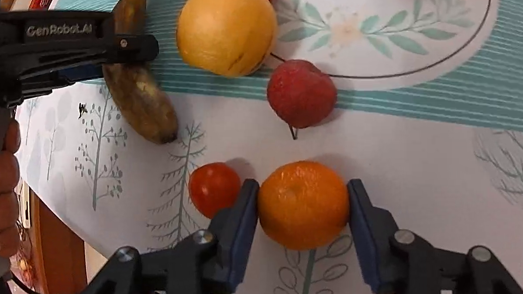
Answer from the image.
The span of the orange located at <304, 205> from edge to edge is 0.038 meters.
